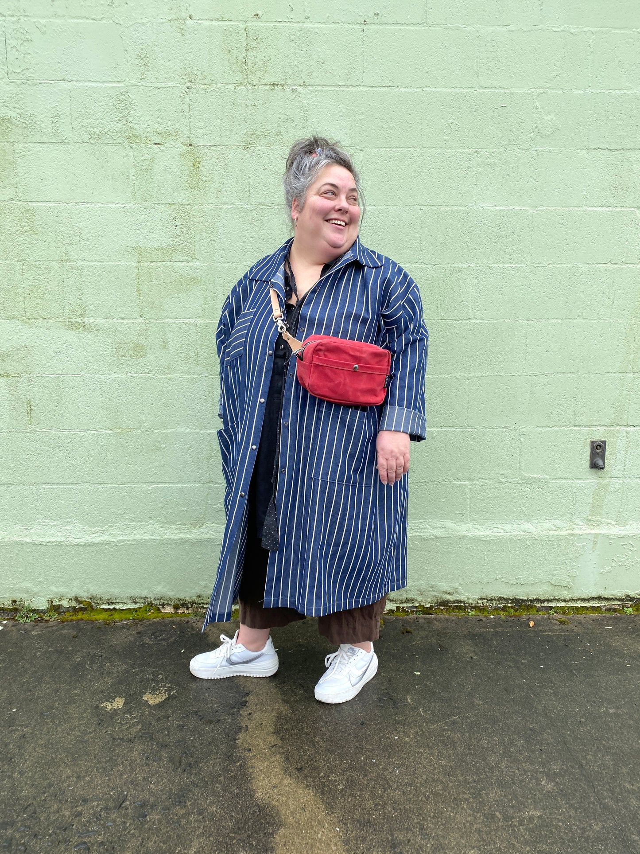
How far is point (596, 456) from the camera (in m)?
2.812
